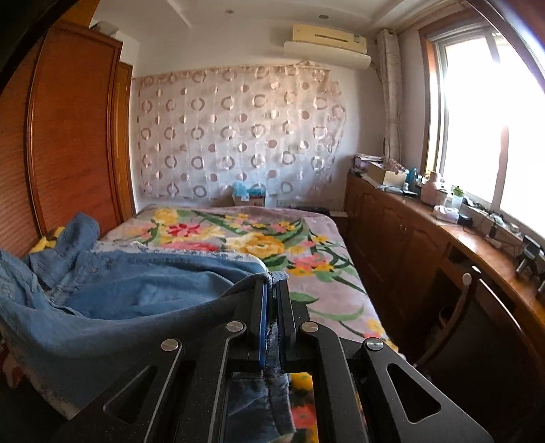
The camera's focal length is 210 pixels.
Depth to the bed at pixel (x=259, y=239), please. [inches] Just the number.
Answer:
44.7
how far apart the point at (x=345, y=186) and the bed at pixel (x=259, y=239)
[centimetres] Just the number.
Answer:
153.8
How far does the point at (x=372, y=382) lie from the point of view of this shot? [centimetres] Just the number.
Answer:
5.4
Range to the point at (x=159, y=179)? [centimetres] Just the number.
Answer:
227.8
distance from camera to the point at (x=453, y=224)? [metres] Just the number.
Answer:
0.981
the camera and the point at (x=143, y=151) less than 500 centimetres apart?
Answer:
yes
